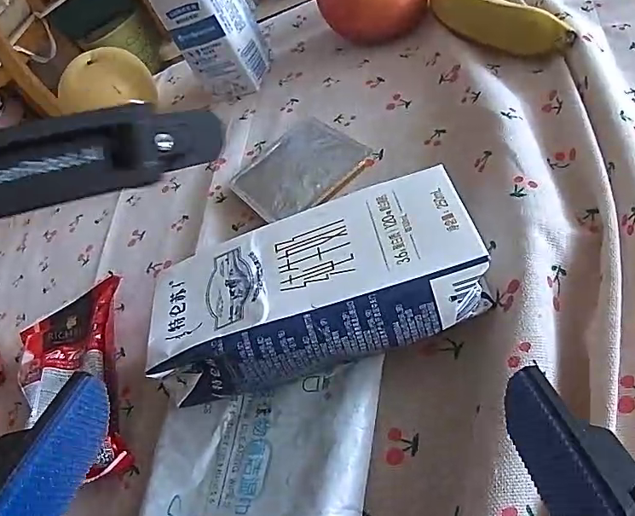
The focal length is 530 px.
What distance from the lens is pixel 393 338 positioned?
0.564 feet

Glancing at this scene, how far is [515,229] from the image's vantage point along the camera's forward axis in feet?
0.596

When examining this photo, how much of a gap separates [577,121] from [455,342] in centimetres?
11.7

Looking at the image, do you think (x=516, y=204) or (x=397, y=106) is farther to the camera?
(x=397, y=106)

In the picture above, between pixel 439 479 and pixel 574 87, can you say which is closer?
pixel 439 479

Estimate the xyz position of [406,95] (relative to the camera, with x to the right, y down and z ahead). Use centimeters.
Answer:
(5.1, -9.4, 29.1)

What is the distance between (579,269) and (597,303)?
0.052 ft

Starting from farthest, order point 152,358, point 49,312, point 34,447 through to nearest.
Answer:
1. point 49,312
2. point 152,358
3. point 34,447

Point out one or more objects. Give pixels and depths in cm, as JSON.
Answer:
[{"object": "yellow pear", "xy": [108, 78], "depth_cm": 36.2}, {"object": "square foil lid", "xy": [300, 176], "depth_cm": 27.3}, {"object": "crushed milk carton", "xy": [324, 292], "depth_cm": 18.0}, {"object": "red snack wrapper", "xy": [78, 351], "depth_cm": 25.8}, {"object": "white plastic bottle", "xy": [206, 10], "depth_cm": 31.2}, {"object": "banana", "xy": [494, 2], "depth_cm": 26.4}]

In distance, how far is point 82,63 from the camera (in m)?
0.368

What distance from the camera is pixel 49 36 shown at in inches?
55.29

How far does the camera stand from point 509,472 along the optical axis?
0.138 metres

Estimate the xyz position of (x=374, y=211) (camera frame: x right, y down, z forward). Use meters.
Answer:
(0.022, -0.017, 0.198)

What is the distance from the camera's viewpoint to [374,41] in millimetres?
333

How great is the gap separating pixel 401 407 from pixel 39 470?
0.134m

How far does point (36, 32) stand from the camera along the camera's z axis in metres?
1.358

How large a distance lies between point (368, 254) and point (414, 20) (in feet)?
0.698

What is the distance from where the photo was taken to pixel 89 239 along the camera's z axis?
340 mm
